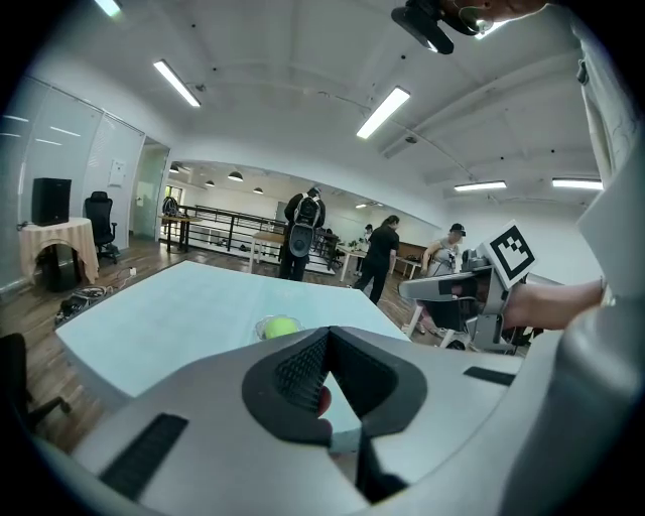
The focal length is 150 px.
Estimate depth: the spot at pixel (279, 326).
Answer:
About 16.6 inches from the camera.
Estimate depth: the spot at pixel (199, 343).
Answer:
About 12.2 inches from the camera.
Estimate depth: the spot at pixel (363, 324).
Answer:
About 24.3 inches from the camera.
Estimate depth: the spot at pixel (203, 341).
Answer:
About 12.7 inches from the camera.
